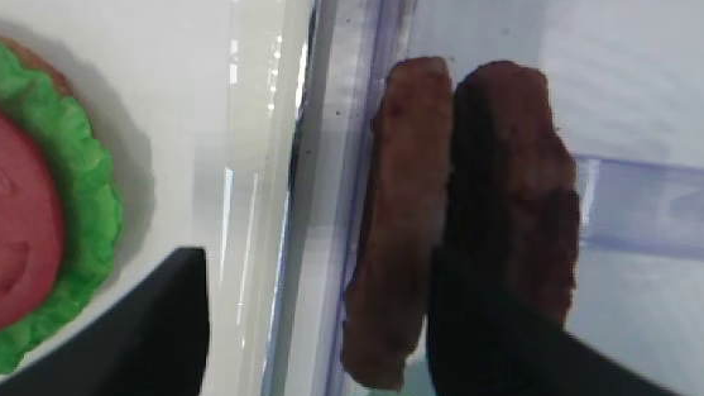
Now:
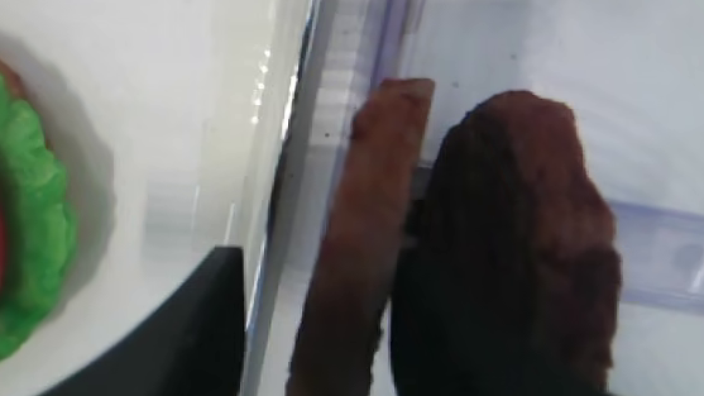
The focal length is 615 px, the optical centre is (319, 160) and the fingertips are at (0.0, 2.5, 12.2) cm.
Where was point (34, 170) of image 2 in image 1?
[84, 157]
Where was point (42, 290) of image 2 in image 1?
[98, 260]
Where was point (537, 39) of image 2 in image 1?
[532, 12]
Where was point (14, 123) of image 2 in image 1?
[64, 117]
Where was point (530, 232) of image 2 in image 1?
[504, 180]
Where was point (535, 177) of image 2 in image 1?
[509, 134]
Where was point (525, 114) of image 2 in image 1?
[503, 81]
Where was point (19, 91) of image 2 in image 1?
[66, 89]
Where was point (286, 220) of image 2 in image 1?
[306, 190]
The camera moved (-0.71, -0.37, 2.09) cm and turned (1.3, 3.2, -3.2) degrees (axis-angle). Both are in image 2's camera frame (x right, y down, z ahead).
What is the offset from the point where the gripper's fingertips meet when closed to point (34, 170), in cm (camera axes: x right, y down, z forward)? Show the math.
In image 1: (84, 157)
Lens distortion: small
With the camera's turn undone = (84, 157) rotated by (-1.3, -3.2, 3.2) degrees = (44, 157)
Disparity in y = 157 - 170 = -13 px
Pixels from centre = 157 - 160 = -3 px
Depth = (focal length · move down - pixels from centre · move ahead) / disparity = (615 · (-0.37) - (-3) · 2.09) / (-13) = (-227.55 - (-6.27)) / (-13) = -221.28 / (-13) = 17.0 cm
Right of the camera = (x - centre x) · depth / focal length = (34 - 319) · 17.0 / 615 = -7.9 cm
Down from the camera = (y - centre y) · depth / focal length = (170 - 160) · 17.0 / 615 = 0.3 cm
From the fingertips = (right, down, depth) - fingertips = (-7.9, 0.3, 17.0) - (0.0, 2.5, 12.2) = (-7.9, -2.2, 4.8) cm
Would closing now pinch that exact spot? no
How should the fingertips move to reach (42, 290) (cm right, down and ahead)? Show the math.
In image 1: (98, 260)
Lens distortion: small
With the camera's turn undone = (98, 260) rotated by (-1.3, -3.2, 3.2) degrees = (52, 263)
Disparity in y = 263 - 290 = -27 px
Pixels from centre = 263 - 160 = 103 px
Depth = (focal length · move down - pixels from centre · move ahead) / disparity = (615 · (-0.37) - 103 · 2.09) / (-27) = (-227.55 - 215.27) / (-27) = -442.82 / (-27) = 16.4 cm
Right of the camera = (x - centre x) · depth / focal length = (42 - 319) · 16.4 / 615 = -7.4 cm
Down from the camera = (y - centre y) · depth / focal length = (290 - 160) · 16.4 / 615 = 3.5 cm
From the fingertips = (right, down, depth) - fingertips = (-7.4, 3.5, 16.4) - (0.0, 2.5, 12.2) = (-7.4, 1.0, 4.2) cm
Would closing now pinch that exact spot? no
